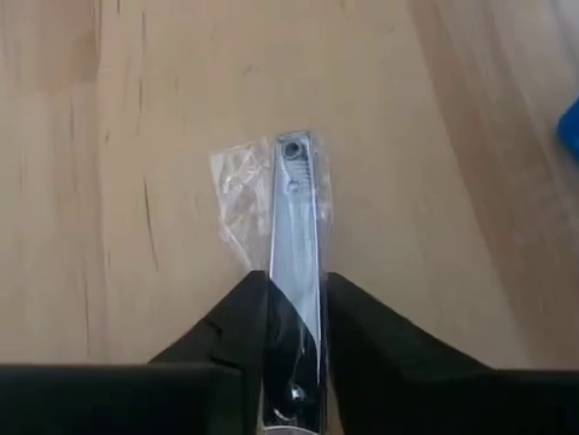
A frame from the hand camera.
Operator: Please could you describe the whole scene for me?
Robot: A shiny metal nail clipper in a clear plastic wrapper lies between two black gripper fingers at the bottom of the view. Behind it is a pale wooden surface with visible grain. Part of a blue object shows at the right edge.
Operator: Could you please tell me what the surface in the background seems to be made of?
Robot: It seems to be made of light-coloured wood.
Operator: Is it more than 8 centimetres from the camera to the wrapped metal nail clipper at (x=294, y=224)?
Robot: Yes.
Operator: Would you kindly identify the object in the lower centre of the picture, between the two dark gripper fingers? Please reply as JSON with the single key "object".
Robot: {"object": "nail clipper"}
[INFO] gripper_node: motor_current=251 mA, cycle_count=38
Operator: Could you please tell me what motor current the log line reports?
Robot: The log line reports a motor current of 251 mA.
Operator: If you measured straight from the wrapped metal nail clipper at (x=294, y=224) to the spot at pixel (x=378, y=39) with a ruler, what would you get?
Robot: About 6.5 centimetres.
